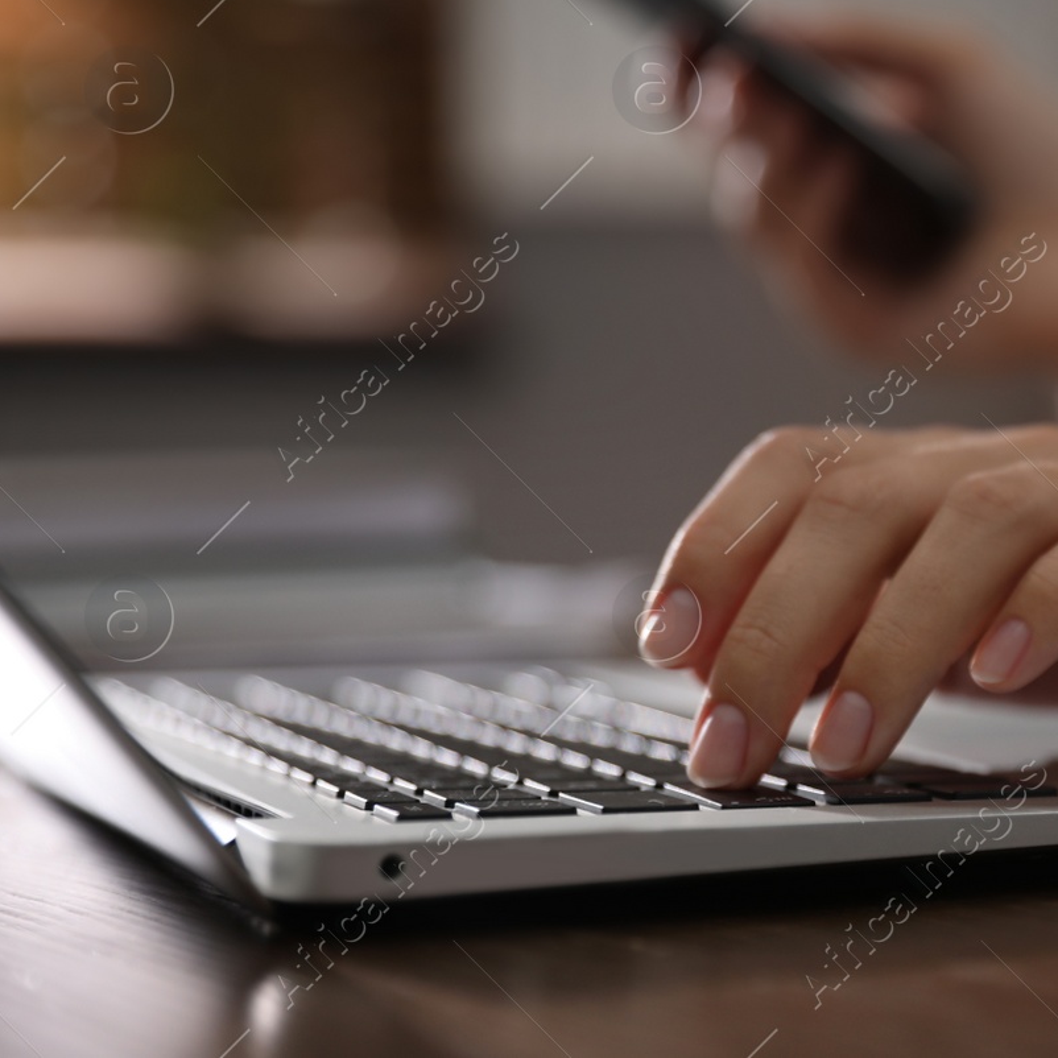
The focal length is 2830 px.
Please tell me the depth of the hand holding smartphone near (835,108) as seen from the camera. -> Approx. 62.4 cm
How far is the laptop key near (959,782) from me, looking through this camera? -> Approx. 39.4 cm
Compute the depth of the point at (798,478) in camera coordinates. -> Approx. 40.5 cm
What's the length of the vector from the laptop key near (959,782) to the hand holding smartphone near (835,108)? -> Approx. 25.7 cm
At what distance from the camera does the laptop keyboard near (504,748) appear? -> Approx. 41.4 cm
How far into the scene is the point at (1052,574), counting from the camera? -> Approx. 39.6 cm
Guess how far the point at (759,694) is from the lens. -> Approx. 38.5 cm
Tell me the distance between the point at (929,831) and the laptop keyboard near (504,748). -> Approx. 7.6 cm
